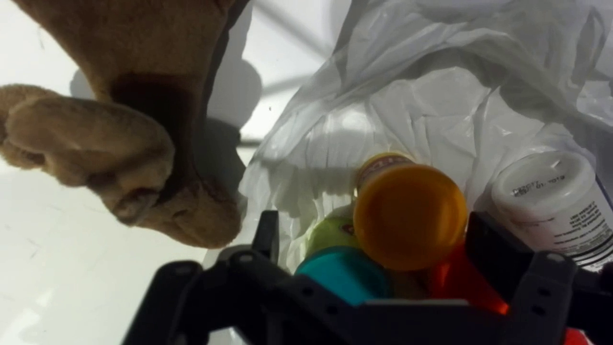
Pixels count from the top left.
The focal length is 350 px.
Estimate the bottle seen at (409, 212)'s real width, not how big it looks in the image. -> roughly 0.048 metres
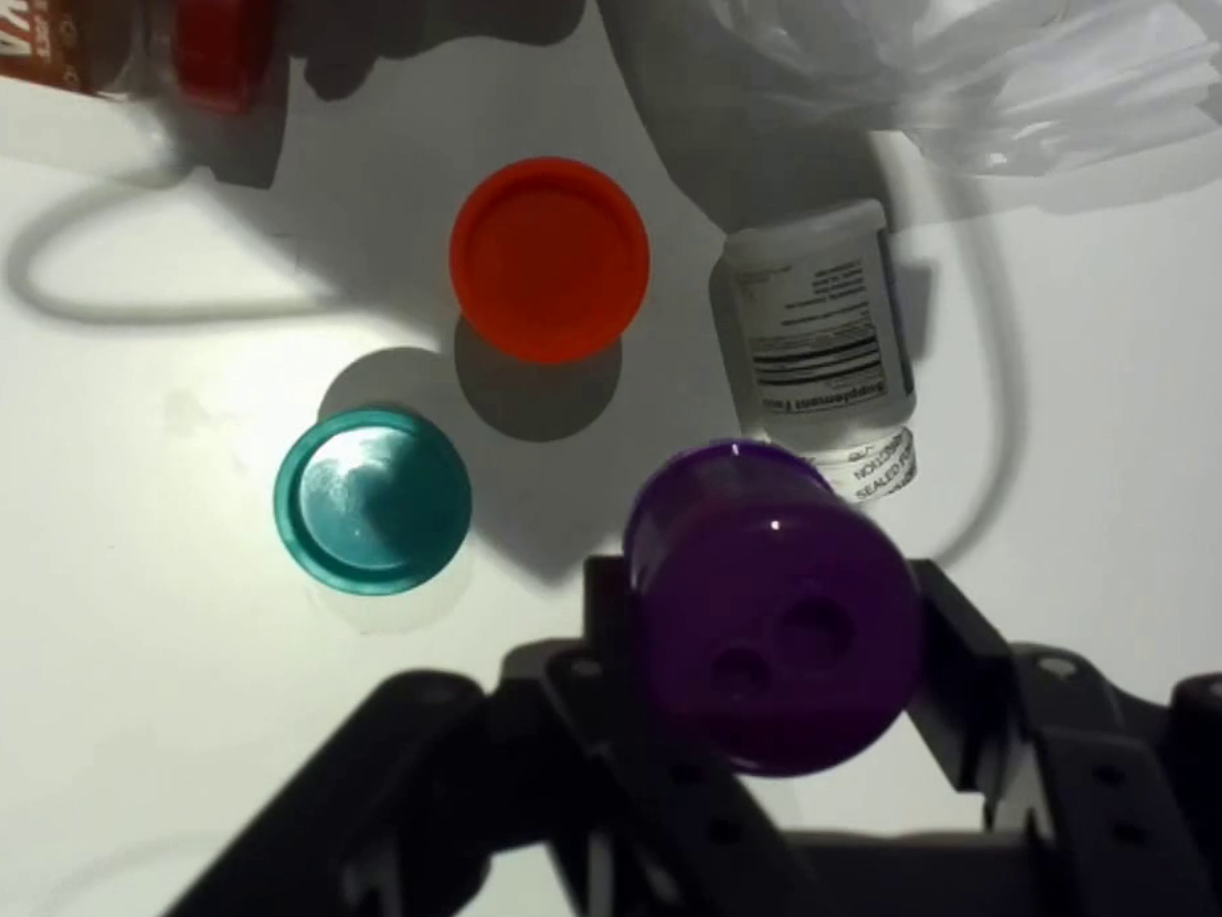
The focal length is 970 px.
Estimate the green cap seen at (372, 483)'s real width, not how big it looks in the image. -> roughly 0.050 metres
